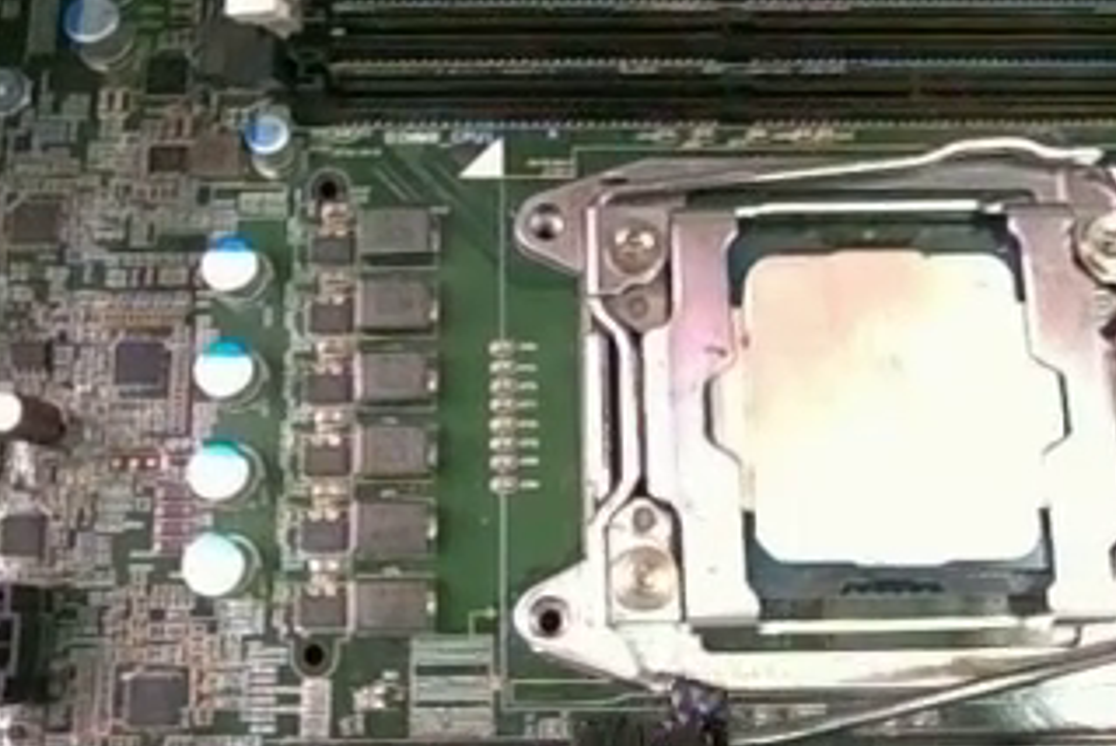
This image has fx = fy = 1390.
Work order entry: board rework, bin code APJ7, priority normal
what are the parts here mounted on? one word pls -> Motherboard
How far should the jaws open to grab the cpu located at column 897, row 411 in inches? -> 2.0 in.
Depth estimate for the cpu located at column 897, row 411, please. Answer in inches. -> 7.6 in.
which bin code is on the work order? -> The bin code is APJ7.
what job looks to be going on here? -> It looks like computer hardware assembly or disassembly, with work around the processor socket.
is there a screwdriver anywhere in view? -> No, there's no screwdriver in view.
